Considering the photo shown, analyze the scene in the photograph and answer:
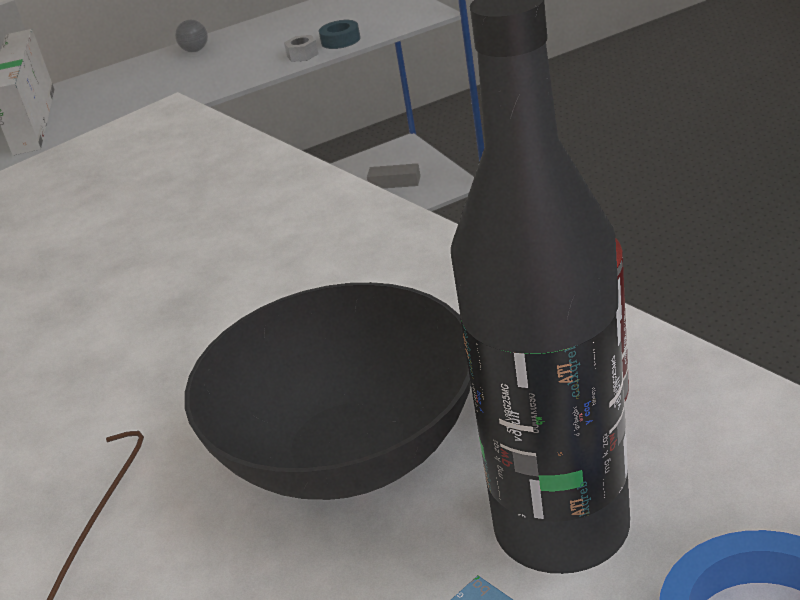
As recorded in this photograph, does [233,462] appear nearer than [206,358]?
Yes

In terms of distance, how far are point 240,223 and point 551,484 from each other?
48.1 centimetres

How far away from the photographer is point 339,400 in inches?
28.26

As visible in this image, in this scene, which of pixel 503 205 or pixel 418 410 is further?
pixel 418 410

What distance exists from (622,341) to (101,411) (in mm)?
361

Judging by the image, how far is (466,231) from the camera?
0.488 m

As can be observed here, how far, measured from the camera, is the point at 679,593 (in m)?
0.528

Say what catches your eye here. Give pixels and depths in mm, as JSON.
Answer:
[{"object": "bottle", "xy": [540, 315], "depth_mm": 481}]

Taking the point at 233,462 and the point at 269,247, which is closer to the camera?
the point at 233,462

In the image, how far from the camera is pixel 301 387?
2.369ft

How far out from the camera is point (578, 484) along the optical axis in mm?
542

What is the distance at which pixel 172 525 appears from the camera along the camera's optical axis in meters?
0.655

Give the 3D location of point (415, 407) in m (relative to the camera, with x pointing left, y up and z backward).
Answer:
(-0.010, -0.069, -0.697)

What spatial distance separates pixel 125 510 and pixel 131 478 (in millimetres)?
28

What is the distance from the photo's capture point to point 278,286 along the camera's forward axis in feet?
2.792

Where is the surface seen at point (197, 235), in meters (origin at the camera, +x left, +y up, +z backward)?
(0.174, 0.055, -0.937)

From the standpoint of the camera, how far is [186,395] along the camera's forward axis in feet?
2.138

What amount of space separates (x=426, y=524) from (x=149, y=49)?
7.709 ft
